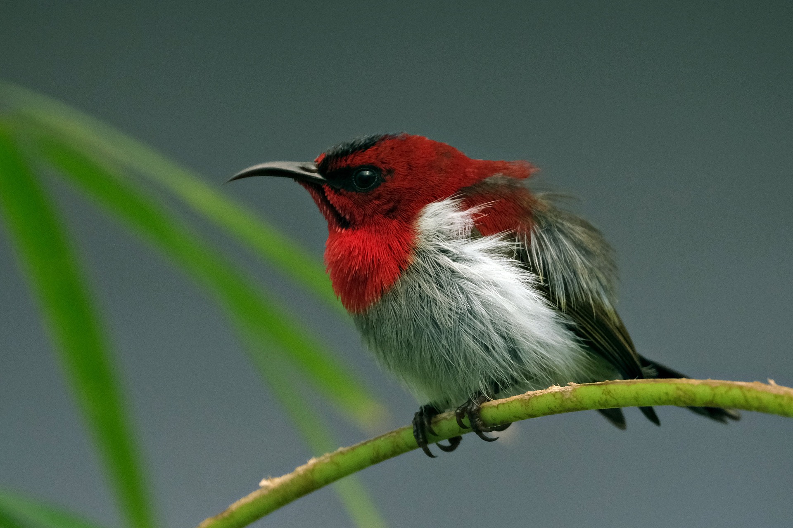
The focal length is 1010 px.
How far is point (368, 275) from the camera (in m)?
0.16
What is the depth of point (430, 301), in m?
0.15
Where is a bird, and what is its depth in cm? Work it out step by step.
Pixel: (467, 279)
Opposite edges: (257, 165), (725, 422)
Size in the image = sqrt((725 - 257)^2 + (422 - 165)^2) = 534 px
Physical size: about 8.4 cm
Depth = focal length * physical size / size in the image = 1010 * 8.4 / 534 = 15.9 cm
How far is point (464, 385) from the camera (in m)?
0.16
